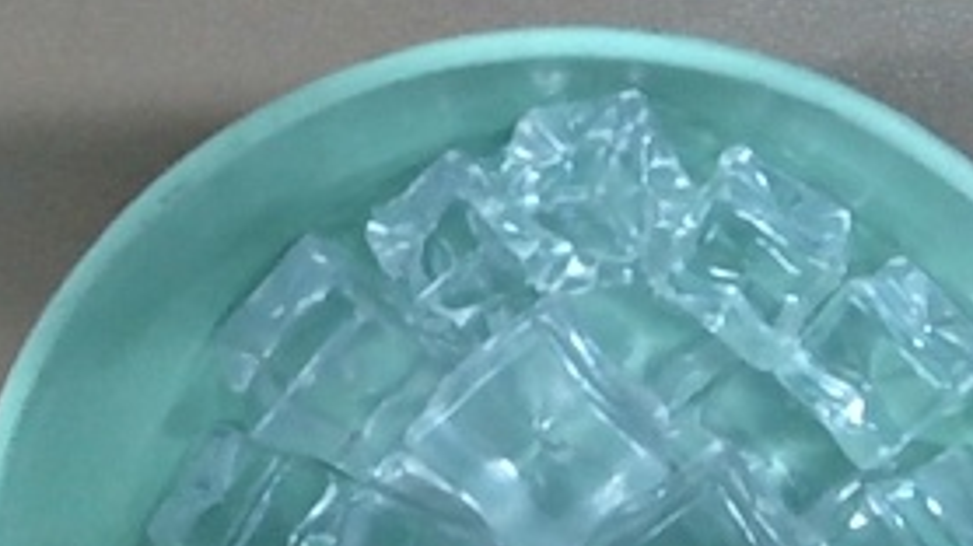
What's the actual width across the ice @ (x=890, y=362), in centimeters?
2

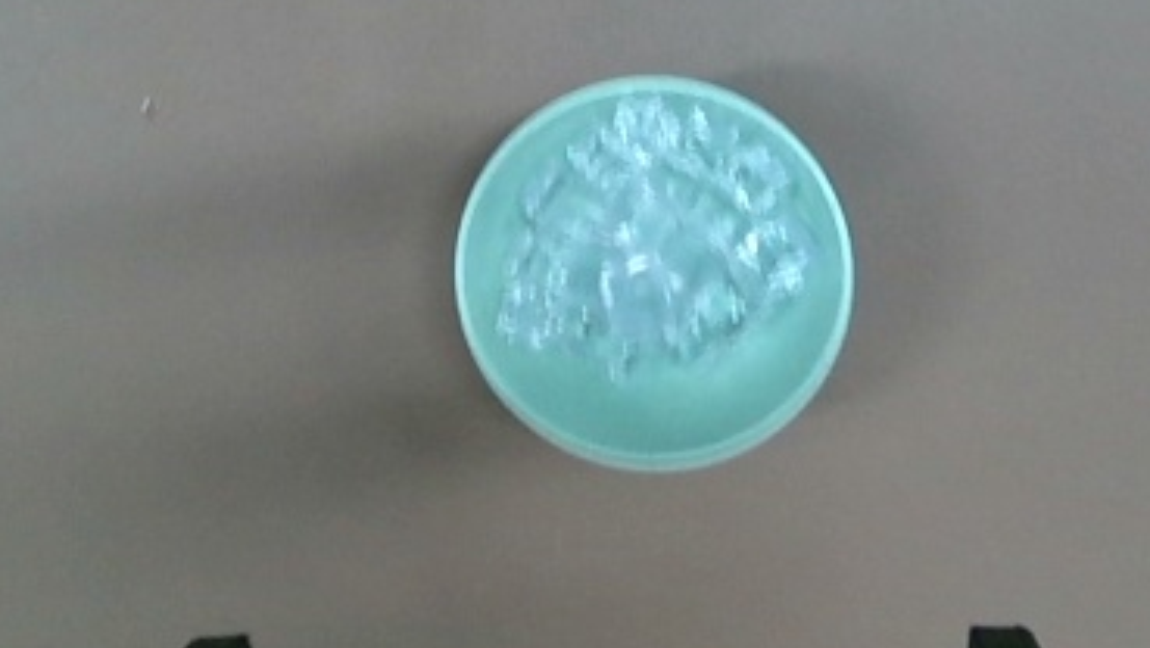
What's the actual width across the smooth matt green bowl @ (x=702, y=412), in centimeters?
13

